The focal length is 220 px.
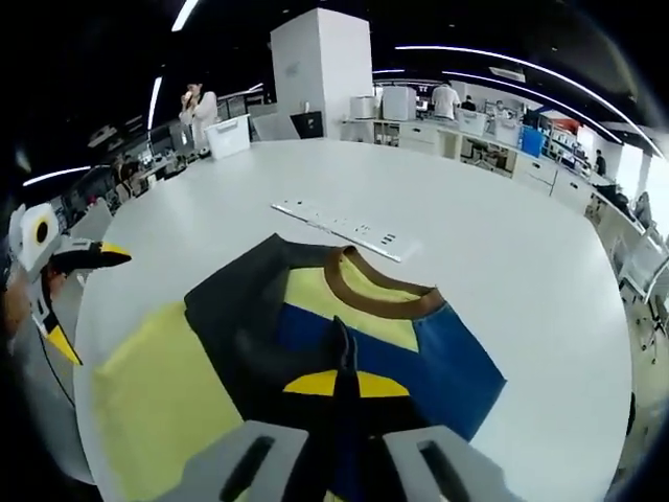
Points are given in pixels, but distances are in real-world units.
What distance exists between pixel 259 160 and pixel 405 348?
88.6 centimetres

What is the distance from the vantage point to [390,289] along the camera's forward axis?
23.0 cm

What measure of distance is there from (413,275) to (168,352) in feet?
0.991

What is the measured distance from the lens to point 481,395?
13.4 centimetres

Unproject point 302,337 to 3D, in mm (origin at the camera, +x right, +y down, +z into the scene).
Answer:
(-37, 62, 192)

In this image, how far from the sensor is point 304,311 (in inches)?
8.44

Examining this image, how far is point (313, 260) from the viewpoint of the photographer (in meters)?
0.269

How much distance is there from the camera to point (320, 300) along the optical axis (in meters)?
0.223

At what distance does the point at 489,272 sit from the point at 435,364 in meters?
0.159

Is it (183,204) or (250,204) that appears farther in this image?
(183,204)

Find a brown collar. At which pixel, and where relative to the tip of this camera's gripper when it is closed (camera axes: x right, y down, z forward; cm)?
[371,293], offset (1.8, -3.1, 9.9)

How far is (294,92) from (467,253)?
315.9 centimetres

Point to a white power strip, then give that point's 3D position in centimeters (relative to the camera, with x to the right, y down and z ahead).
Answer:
(340, 223), at (-0.5, -7.4, 34.6)

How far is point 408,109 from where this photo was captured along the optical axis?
1.702 m

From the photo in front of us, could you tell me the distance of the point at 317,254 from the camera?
0.278m

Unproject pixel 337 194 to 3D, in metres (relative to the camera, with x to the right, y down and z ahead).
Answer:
(-0.012, -0.155, 0.432)

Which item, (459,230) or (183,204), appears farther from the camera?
(183,204)

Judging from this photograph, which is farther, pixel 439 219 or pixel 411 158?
pixel 411 158

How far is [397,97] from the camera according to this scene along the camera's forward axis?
1638 mm
